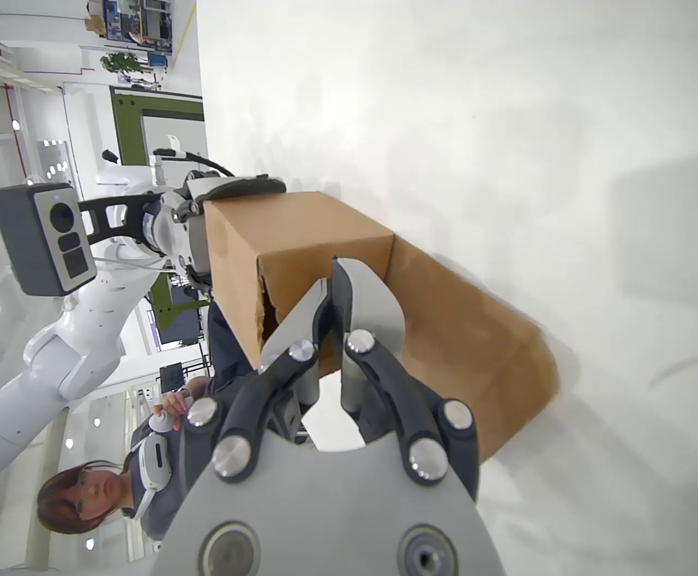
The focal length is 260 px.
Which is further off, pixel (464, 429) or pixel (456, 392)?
Pixel (456, 392).

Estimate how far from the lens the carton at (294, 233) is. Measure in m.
0.13 metres.

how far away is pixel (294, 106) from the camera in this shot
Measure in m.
0.22 metres.

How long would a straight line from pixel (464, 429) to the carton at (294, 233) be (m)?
0.10 metres.

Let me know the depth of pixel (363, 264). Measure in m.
0.11 metres.

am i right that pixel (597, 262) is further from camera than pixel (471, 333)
No.

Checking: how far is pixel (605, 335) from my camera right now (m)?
0.08 metres.

